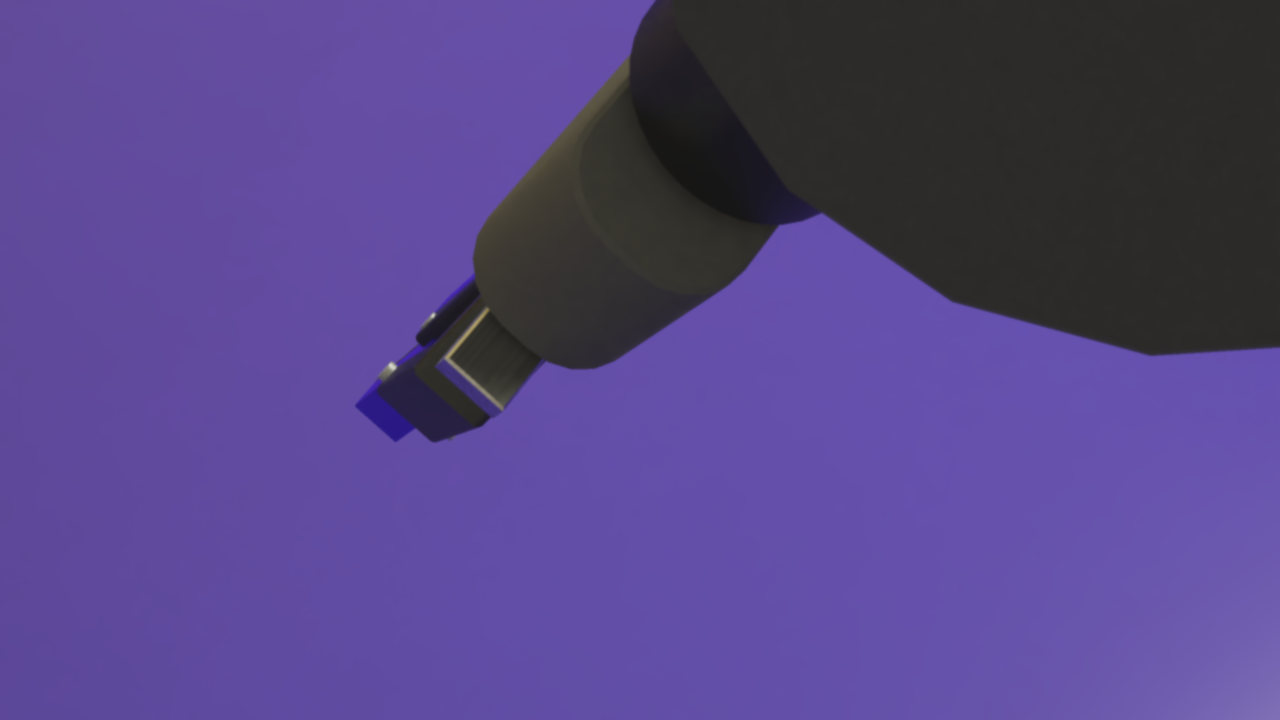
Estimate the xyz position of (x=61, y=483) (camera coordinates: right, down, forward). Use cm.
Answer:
(-22.2, 4.7, 76.1)

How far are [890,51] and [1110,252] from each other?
0.033m

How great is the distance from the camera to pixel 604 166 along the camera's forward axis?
1.043ft

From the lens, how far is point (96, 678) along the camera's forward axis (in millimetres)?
696

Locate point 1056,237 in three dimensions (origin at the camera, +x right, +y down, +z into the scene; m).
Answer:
(0.046, -0.014, 0.218)

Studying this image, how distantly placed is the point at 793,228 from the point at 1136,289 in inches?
26.09

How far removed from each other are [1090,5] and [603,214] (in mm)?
129

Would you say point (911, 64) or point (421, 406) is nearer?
point (911, 64)

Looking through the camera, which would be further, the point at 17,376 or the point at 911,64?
the point at 17,376

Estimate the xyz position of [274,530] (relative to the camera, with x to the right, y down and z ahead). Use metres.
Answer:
(-0.138, 0.064, 0.747)

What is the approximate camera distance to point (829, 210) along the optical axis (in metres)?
0.227

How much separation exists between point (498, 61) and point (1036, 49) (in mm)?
775

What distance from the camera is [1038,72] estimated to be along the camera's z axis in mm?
205

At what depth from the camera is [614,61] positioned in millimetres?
965

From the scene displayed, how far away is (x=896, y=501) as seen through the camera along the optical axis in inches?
30.15

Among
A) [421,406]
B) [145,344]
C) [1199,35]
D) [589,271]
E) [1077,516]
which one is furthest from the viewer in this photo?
[145,344]

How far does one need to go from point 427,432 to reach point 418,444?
376 mm

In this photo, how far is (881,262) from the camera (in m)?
0.865

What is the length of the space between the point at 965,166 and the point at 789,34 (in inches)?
0.95

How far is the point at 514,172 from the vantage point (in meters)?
0.902

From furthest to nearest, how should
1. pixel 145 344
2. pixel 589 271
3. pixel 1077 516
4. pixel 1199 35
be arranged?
pixel 145 344, pixel 1077 516, pixel 589 271, pixel 1199 35

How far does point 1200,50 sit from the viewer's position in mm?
197
